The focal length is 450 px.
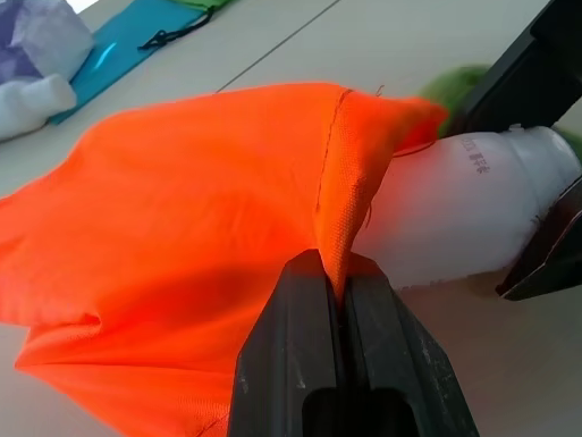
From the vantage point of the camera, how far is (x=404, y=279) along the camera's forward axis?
0.406 ft

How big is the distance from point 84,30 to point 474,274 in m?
0.460

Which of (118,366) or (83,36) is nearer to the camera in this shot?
(118,366)

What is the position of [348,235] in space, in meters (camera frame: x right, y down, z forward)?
(0.010, 0.003, 0.080)

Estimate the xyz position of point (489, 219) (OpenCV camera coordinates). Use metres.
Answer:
(0.050, 0.000, 0.113)

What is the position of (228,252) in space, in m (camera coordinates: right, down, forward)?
(-0.018, 0.010, 0.130)

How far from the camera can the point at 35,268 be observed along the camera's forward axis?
165 mm

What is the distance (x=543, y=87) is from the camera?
0.427ft

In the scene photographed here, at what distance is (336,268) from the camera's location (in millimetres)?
79

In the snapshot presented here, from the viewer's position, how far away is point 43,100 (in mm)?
348

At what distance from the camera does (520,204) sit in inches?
4.38

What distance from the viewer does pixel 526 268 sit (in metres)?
0.111

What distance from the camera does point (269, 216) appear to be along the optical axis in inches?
5.02

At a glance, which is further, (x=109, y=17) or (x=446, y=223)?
(x=109, y=17)

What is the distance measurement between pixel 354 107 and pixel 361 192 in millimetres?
29

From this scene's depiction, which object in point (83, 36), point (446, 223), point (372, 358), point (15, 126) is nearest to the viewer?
point (372, 358)

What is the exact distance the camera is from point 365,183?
3.28 inches

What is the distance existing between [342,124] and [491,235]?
0.051 meters

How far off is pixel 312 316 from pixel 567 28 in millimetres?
113

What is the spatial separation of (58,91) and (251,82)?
17.1 cm

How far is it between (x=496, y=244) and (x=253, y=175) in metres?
0.069

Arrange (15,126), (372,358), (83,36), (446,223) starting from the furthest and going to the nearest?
(83,36), (15,126), (446,223), (372,358)

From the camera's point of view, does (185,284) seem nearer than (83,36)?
Yes
